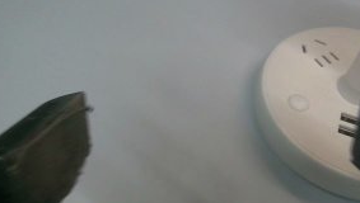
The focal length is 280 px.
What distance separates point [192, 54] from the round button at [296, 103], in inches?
Approx. 3.8 in
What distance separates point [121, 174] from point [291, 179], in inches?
Approx. 4.0 in
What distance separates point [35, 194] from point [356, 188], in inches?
Approx. 5.7 in
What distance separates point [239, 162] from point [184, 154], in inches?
Approx. 1.4 in
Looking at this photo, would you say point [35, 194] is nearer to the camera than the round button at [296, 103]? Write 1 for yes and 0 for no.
1
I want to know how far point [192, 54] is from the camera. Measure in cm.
Approx. 22.4 cm
